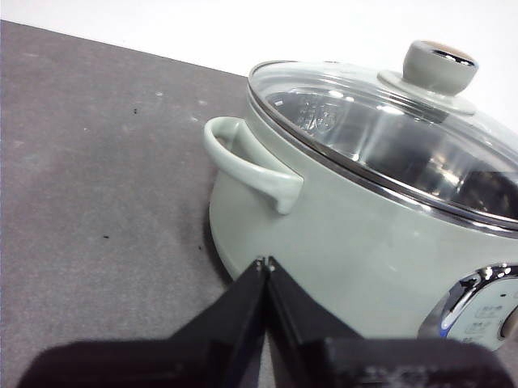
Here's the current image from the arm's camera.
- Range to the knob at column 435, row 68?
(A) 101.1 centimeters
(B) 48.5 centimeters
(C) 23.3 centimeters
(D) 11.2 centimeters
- C
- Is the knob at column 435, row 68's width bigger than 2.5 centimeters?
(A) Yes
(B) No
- A
